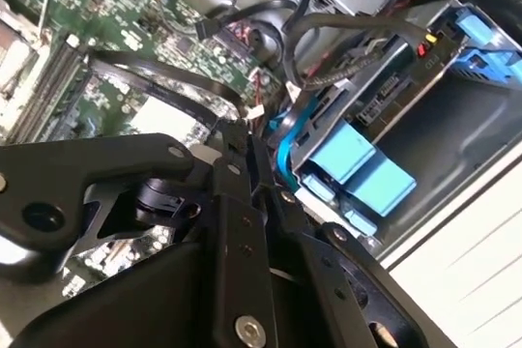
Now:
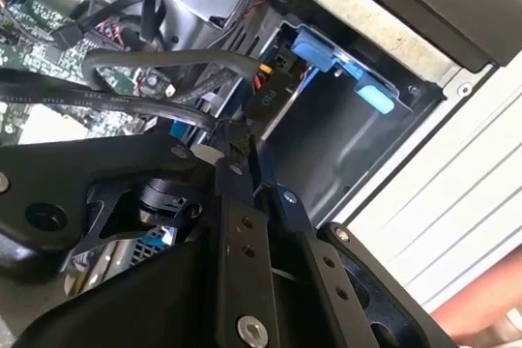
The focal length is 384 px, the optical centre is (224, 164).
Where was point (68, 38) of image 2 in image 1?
[207, 29]
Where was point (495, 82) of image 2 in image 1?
out of view
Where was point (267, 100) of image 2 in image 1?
[430, 63]
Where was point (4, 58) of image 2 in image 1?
[139, 45]
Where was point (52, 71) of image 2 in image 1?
[178, 61]
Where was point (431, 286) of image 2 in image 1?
[502, 338]
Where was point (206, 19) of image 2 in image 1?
[353, 14]
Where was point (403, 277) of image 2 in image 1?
[473, 322]
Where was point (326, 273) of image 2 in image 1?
on the gripper
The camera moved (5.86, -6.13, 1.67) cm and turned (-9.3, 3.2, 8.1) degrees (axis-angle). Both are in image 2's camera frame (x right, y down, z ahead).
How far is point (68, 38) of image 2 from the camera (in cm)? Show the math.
Same point in image 1: (207, 29)
Lens distortion: small
With the camera's turn undone = (207, 29) rotated by (9.3, -3.2, -8.1) degrees = (158, -41)
Shift in x = 158 - 68 = 90 px
Pixels from centre = 158 - 224 = -66 px
Depth = (focal length * move right - pixels from centre * move ahead) / shift = (384 * 5.86 - (-66) * 1.67) / 90 = (2250.24 - (-110.22)) / 90 = 2360.46 / 90 = 26.2 cm
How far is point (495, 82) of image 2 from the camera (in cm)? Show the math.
Same point in image 1: out of view, so can't triangulate
Depth by eye: about 30.9 cm
